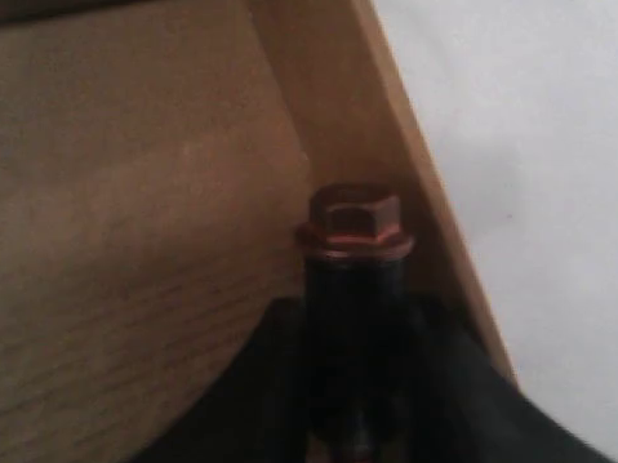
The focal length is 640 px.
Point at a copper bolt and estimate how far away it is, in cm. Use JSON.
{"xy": [354, 223], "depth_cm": 10.3}
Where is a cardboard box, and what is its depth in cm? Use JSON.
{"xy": [133, 152], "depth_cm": 16.4}
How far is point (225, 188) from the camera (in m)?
0.170
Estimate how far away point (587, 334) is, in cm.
20.8
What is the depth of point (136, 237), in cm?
16.0
